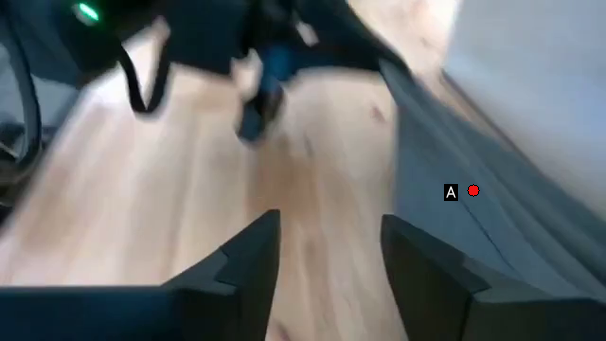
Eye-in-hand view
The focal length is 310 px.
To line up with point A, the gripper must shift right.
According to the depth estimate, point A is 22.7cm from the camera.
